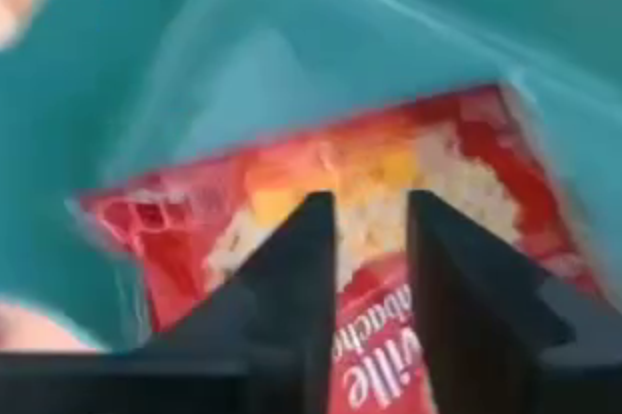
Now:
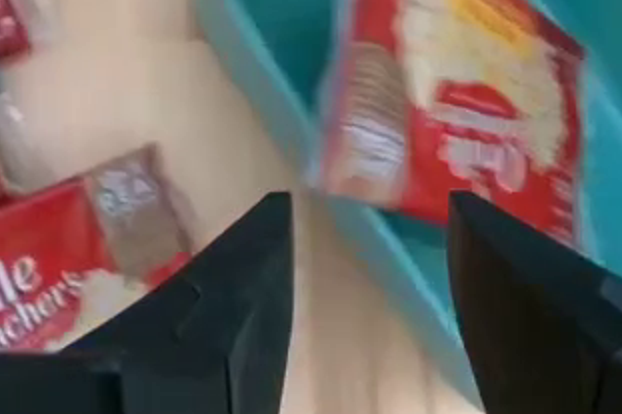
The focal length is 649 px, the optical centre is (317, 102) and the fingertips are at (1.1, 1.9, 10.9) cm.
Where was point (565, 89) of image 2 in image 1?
[492, 158]
